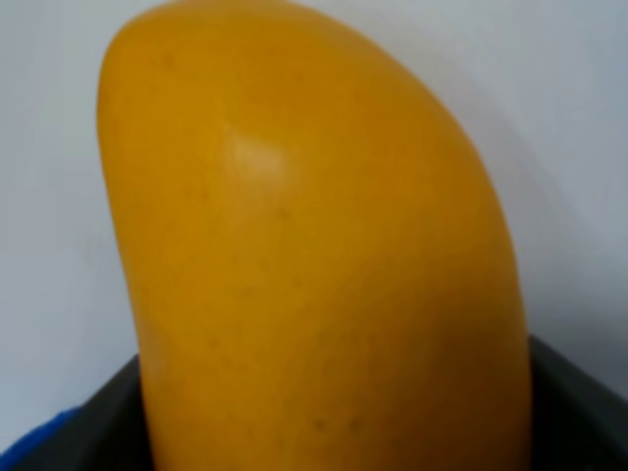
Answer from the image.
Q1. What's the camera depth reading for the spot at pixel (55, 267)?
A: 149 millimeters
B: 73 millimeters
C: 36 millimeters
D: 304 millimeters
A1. A

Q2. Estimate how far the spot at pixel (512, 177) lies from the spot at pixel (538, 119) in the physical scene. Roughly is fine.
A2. 12 millimeters

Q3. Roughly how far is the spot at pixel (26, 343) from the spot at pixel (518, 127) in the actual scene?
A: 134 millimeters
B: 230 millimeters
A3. A

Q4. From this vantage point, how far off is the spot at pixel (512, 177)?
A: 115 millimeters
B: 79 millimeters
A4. A

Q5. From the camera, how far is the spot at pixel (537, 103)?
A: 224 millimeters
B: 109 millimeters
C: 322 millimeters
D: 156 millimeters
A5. B

